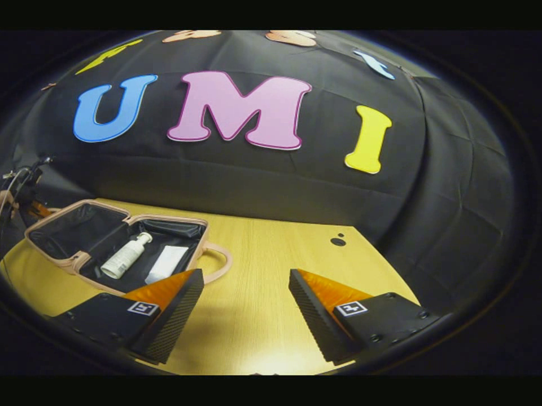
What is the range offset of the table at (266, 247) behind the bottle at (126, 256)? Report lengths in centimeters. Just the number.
23.2
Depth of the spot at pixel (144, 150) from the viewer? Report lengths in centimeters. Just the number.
40.3
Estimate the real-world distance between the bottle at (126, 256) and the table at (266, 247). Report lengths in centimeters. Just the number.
35.7
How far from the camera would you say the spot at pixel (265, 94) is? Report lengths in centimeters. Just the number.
38.5
